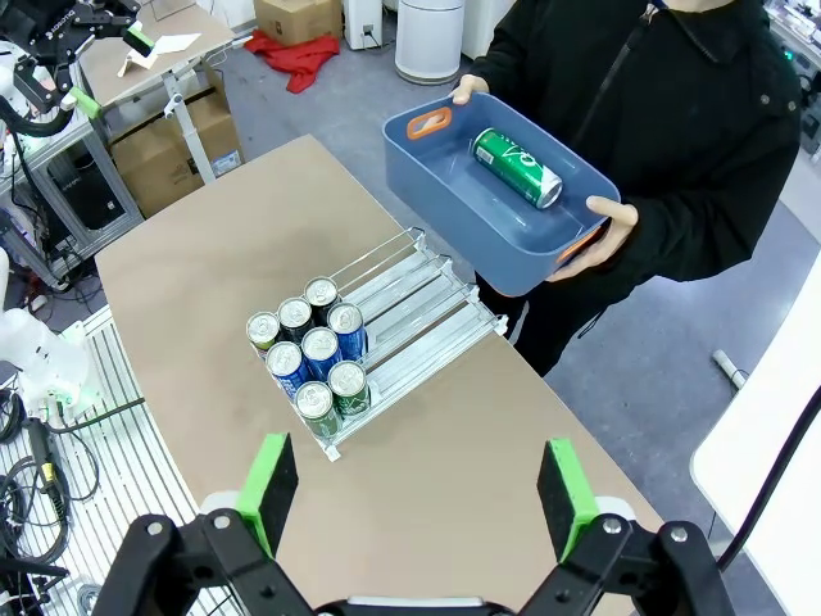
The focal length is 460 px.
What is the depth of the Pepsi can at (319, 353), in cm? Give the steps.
Physical size: about 4.7 cm
Endpoints: (306, 357), (338, 349)
Apparent size = sqrt((338 - 306)^2 + (357 - 349)^2) = 33 px
Depth = focal length * physical size / apparent size = 460 * 4.7 / 33 = 65.5 cm
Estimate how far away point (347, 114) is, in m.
2.360
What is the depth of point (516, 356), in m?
0.788
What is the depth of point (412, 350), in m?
0.787
